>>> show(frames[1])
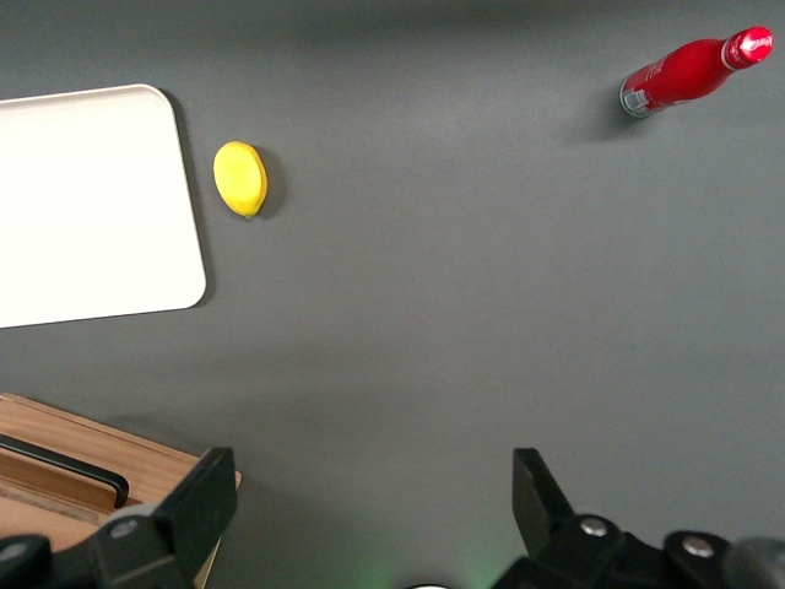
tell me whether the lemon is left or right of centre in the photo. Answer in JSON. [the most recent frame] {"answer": "left"}
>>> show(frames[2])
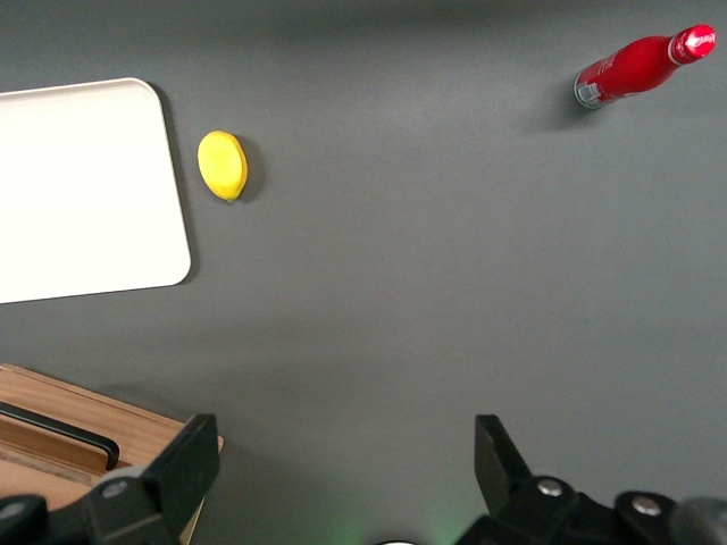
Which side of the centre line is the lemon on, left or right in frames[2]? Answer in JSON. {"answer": "left"}
